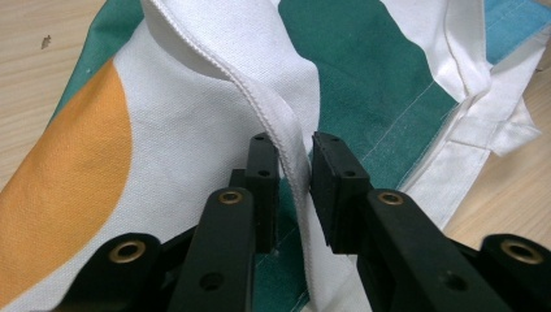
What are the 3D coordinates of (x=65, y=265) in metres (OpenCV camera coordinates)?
(-0.082, 0.043, 0.110)

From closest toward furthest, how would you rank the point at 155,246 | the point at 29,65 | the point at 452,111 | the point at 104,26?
the point at 155,246 → the point at 104,26 → the point at 452,111 → the point at 29,65

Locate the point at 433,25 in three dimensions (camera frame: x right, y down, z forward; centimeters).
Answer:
(11.2, -9.3, 19.8)

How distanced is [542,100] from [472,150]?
13.4cm

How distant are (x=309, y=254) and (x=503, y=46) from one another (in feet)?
0.705

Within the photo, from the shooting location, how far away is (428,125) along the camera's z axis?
0.175 meters

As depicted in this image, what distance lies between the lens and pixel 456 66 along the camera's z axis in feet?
0.648

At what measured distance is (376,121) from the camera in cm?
16.4

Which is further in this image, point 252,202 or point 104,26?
point 104,26

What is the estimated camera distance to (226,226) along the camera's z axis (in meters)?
0.064

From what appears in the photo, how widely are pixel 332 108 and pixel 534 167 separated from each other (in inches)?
6.74

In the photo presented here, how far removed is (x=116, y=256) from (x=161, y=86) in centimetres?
7.3

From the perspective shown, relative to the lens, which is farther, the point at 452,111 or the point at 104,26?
the point at 452,111

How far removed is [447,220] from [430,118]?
6.8 cm

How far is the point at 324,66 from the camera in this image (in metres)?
0.157

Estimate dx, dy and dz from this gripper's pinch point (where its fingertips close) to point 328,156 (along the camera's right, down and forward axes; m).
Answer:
(0.007, -0.002, -0.021)

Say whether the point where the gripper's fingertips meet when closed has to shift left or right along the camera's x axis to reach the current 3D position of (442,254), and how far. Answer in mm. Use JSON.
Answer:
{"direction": "right", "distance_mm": 23}

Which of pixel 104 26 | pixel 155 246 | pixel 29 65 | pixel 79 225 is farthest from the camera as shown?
pixel 29 65

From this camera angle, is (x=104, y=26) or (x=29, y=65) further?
(x=29, y=65)

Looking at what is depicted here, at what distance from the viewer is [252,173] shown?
8.2cm

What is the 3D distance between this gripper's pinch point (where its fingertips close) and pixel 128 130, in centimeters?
7.2

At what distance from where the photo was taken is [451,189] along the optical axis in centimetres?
15.8

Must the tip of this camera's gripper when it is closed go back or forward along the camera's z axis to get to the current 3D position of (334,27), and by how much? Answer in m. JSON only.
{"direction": "forward", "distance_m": 0.058}

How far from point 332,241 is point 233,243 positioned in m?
0.037

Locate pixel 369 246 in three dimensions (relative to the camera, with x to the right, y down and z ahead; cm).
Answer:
(2.5, 2.4, 7.4)

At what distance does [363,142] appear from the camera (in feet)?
0.513

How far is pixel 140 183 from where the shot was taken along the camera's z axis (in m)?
0.103
